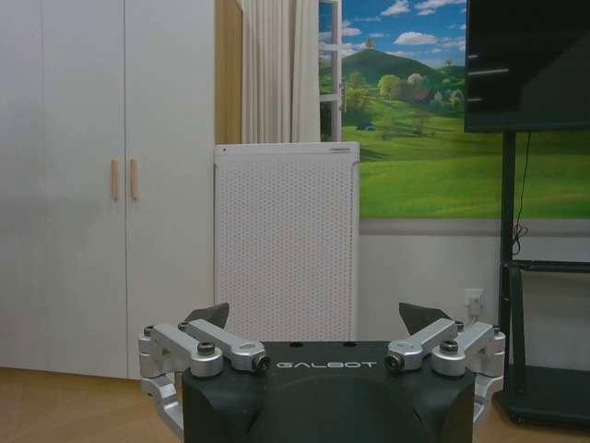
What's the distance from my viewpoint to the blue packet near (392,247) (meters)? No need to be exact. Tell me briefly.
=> This photo doesn't show any blue packet.
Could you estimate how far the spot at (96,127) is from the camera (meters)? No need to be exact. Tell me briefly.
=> Estimated at 1.5 m.
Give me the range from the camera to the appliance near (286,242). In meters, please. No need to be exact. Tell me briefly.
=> It's about 1.4 m away.
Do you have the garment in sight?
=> no
